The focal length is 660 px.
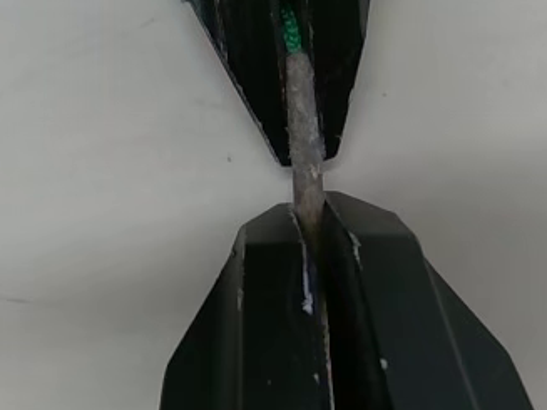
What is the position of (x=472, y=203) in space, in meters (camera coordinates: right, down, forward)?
(0.030, 0.000, 0.101)

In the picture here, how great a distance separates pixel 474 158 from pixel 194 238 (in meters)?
0.04

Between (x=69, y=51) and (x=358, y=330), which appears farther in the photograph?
(x=69, y=51)

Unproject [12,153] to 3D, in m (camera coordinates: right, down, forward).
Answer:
(-0.042, -0.008, 0.103)

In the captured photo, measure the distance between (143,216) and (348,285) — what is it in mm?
41

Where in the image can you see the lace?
(301,136)

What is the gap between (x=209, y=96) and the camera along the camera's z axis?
101mm

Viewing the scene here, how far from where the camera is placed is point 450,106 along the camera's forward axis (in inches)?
4.00

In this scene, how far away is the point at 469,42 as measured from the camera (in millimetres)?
102

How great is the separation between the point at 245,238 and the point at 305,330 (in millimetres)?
17

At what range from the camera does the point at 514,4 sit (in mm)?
102

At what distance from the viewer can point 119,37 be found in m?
0.10

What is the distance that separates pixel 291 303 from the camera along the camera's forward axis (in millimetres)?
67

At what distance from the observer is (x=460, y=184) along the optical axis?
101 millimetres

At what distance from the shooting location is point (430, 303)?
7.0 cm

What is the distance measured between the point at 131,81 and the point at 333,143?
0.111ft

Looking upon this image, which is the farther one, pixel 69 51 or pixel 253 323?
pixel 69 51
